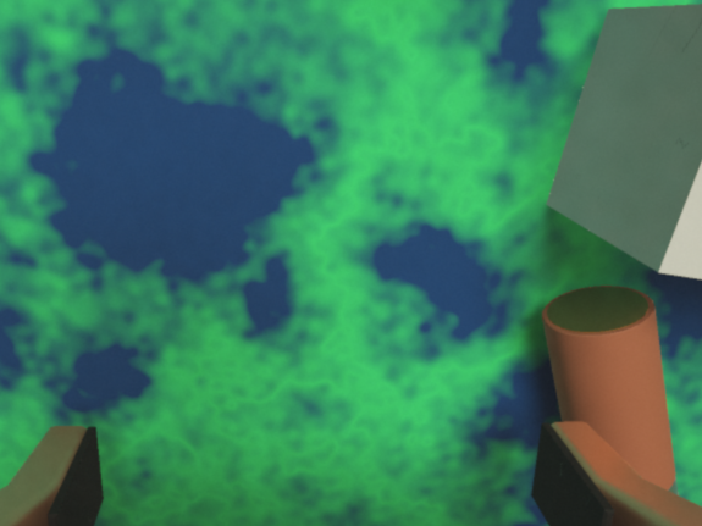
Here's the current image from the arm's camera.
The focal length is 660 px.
The sideways and vertical offset from the gripper's axis to the battery is 6 cm to the right and 2 cm up.
The gap between the jaw tips and the spot at pixel <580, 92> is about 9 cm.
Horizontally, the spot at pixel <5, 385> is offset from the gripper to the left.
Only counting the approach direction, the spot at pixel <5, 385> is forward of the fingertip plane by 2 cm.
The distance from the camera to the battery is 13 cm.
